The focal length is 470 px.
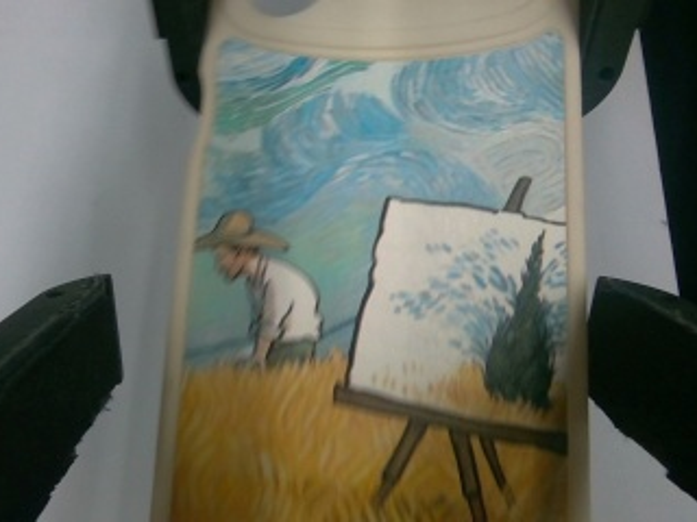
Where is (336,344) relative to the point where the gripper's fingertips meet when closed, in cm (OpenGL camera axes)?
(-0.2, -0.8, 2.6)

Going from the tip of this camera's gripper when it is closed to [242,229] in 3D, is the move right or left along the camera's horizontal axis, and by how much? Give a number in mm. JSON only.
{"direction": "left", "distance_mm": 20}

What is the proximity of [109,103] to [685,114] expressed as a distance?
281 millimetres

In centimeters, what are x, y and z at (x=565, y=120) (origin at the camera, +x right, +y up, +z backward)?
(4.3, 2.8, -9.8)

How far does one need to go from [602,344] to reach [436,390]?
0.028 metres

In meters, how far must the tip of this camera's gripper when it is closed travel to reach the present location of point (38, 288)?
0.164

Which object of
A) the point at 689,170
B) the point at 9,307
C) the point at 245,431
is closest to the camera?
the point at 245,431

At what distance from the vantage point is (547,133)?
0.097m

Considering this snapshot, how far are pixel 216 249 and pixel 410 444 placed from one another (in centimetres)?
5.1

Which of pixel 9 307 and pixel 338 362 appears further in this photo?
pixel 9 307

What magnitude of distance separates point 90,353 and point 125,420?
0.137 m

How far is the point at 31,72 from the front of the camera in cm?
22.4

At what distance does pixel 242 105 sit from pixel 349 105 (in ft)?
0.071

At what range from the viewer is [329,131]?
0.304 ft

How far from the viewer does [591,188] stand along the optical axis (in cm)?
22.8

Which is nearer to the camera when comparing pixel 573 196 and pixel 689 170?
pixel 573 196

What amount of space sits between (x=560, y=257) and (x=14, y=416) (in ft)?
0.303

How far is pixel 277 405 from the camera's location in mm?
86

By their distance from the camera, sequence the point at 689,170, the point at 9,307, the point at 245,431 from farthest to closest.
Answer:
1. the point at 689,170
2. the point at 9,307
3. the point at 245,431

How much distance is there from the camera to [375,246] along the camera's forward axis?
0.090 metres

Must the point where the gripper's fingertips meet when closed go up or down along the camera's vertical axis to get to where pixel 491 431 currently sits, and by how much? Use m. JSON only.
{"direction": "down", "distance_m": 0.024}

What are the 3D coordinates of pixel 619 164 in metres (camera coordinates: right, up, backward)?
(0.126, 0.045, -0.232)

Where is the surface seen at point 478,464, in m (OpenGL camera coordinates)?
(0.023, -0.037, -0.087)

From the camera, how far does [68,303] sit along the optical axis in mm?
73

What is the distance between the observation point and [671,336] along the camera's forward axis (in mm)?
71

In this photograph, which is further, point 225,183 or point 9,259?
point 9,259

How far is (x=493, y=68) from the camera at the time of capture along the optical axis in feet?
0.324
